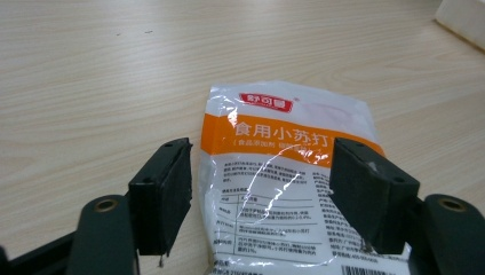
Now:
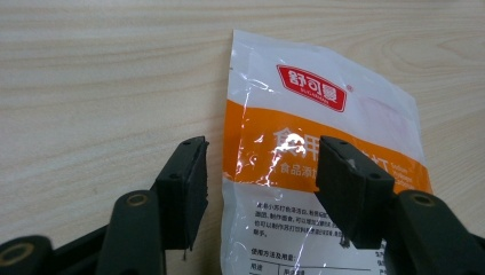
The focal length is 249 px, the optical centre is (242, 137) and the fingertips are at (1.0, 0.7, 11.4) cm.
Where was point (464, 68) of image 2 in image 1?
[417, 77]
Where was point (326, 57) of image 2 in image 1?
[277, 86]
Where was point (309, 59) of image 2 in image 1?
[263, 87]
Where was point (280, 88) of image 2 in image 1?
[241, 104]
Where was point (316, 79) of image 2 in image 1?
[268, 97]
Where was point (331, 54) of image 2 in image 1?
[283, 84]
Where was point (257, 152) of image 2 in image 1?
[225, 138]
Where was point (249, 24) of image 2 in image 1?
[225, 78]
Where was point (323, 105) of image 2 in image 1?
[273, 110]
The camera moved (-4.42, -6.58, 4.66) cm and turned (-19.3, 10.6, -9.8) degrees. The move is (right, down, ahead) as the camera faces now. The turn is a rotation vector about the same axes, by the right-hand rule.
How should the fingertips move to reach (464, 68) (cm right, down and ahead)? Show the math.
Match in image 1: (417, 77)
Lens distortion: small
Corrected for the turn = (417, 77) rotated by (19.3, -10.6, 9.8) degrees = (386, 19)
Shift in x = 386 - 464 = -78 px
Pixels from centre = 386 - 242 = 144 px
Depth = (focal length * move right - pixels from centre * move ahead) / shift = (249 * (-4.42) - 144 * 4.66) / (-78) = (-1100.58 - 671.04) / (-78) = -1771.62 / (-78) = 22.7 cm
Right of the camera ≈ 20.5 cm
Down from the camera ≈ -6.4 cm
Offset = (right, down, depth) - fingertips = (20.5, -6.4, 22.7) - (1.0, 0.7, 11.4) = (19.5, -7.1, 11.3) cm
Between the fingers? no
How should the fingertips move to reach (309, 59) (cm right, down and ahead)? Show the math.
Match in image 1: (263, 87)
Lens distortion: small
Corrected for the turn = (263, 87) rotated by (19.3, -10.6, 9.8) degrees = (234, -9)
Shift in x = 234 - 309 = -75 px
Pixels from centre = 234 - 242 = -8 px
Depth = (focal length * move right - pixels from centre * move ahead) / shift = (249 * (-4.42) - (-8) * 4.66) / (-75) = (-1100.58 - (-37.28)) / (-75) = -1063.3 / (-75) = 14.2 cm
Right of the camera = (x - centre x) * depth / focal length = (309 - 242) * 14.2 / 249 = 3.8 cm
Down from the camera = (y - centre y) * depth / focal length = (59 - 137) * 14.2 / 249 = -4.4 cm
Offset = (right, down, depth) - fingertips = (3.8, -4.4, 14.2) - (1.0, 0.7, 11.4) = (2.8, -5.1, 2.8) cm
Between the fingers? no
